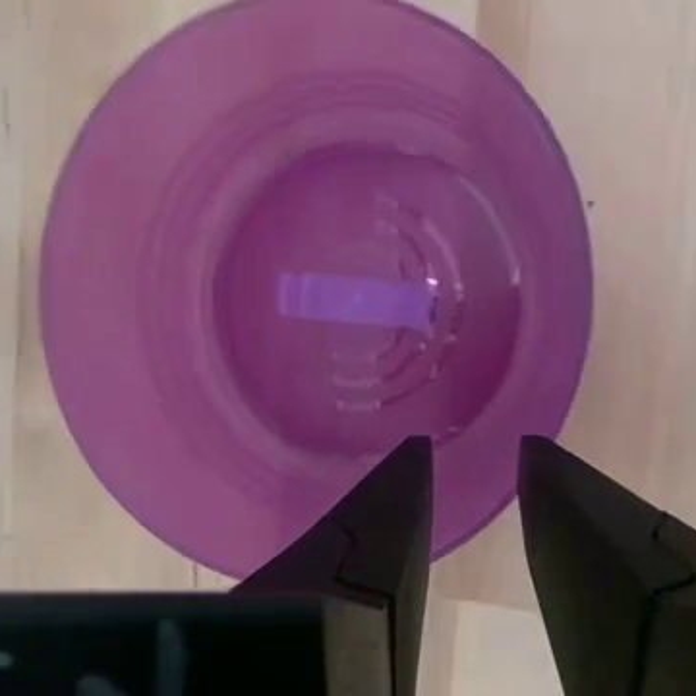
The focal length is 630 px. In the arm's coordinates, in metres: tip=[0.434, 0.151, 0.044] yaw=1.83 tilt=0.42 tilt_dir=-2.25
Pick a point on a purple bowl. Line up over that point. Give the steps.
Purple bowl: at (319, 271)
Spot straight below the gripper: (518, 422)
Offset right in the picture ≈ -0.052 m
Offset up in the picture ≈ 0.039 m
Picture right, in the arm's axes = (cos(yaw), sin(yaw)) = (cos(1.83), sin(1.83)) = (-0.256, 0.967)
Picture up, in the arm's axes = (-sin(yaw), cos(yaw)) = (-0.967, -0.256)
Move = offset right * picture right + offset up * picture up = -0.052 * (-0.256, 0.967) + 0.039 * (-0.967, -0.256) = (-0.024, -0.060) m
Goal = tip + move = (0.434, 0.151) + (-0.024, -0.060) = (0.410, 0.091) m
Length of the move = sqrt((-0.024)^2 + (-0.060)^2) = 0.065 m
Lined up to begin with (within 0.02 m)? 0.065 >= 0.02, so no
